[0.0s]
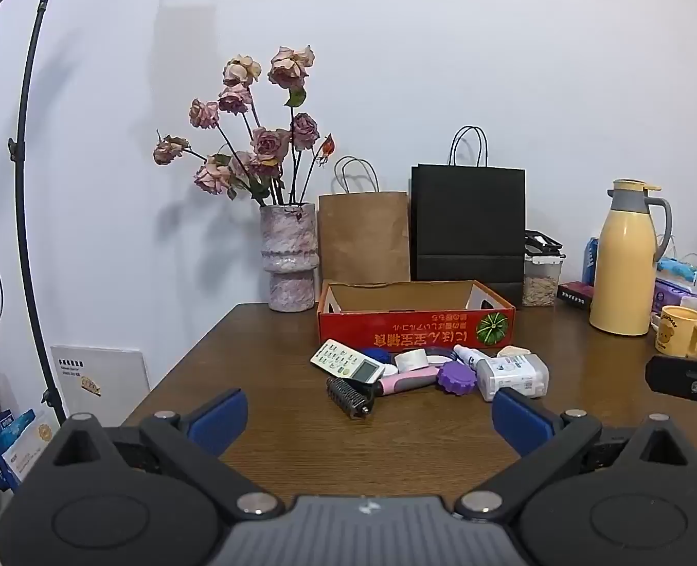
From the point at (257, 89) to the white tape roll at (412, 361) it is 76.9 centimetres.
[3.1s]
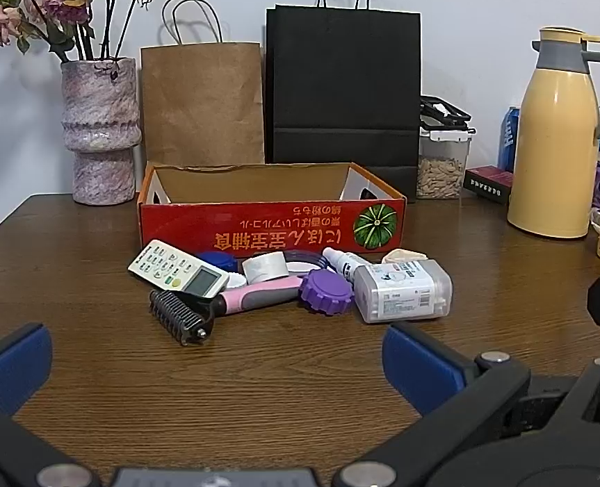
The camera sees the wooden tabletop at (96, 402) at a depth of 35.0 centimetres.
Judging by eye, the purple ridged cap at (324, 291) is 50.0 centimetres from the camera.
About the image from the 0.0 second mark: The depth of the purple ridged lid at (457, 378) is 47.0 centimetres.
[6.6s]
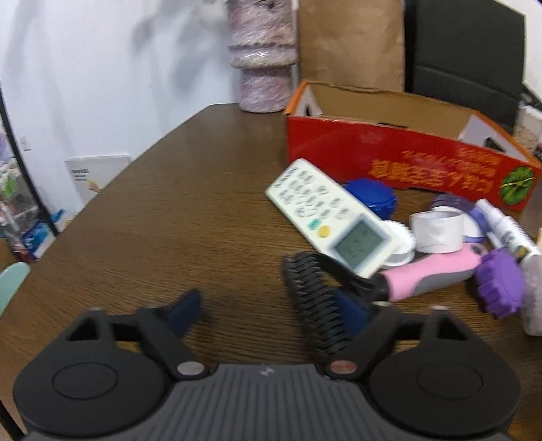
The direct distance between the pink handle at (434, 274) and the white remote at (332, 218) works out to 8.7 centimetres.
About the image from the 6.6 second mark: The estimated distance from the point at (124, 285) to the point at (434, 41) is 56.3 centimetres.
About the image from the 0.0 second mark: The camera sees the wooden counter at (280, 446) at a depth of 38.0 centimetres.
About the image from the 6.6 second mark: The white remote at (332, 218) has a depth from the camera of 19.5 centimetres.
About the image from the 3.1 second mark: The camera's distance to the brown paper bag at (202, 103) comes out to 83.7 centimetres.
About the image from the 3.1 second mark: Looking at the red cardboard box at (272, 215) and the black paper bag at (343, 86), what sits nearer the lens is the red cardboard box.
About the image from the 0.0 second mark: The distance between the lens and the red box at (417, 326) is 61.1 centimetres.
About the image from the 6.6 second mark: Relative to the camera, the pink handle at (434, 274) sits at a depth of 14.7 centimetres.
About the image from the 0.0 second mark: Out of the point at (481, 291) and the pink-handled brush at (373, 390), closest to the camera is the pink-handled brush at (373, 390).
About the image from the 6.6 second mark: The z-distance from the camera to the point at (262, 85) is 44.8 centimetres.
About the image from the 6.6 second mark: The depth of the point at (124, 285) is 17.7 centimetres.
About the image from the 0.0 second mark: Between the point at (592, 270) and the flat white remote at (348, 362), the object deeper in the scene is the point at (592, 270).
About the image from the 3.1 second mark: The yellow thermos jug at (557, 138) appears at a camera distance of 69.5 centimetres.
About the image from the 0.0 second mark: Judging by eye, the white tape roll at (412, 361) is 51.3 centimetres from the camera.
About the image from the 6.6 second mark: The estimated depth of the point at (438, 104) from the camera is 36.5 centimetres.
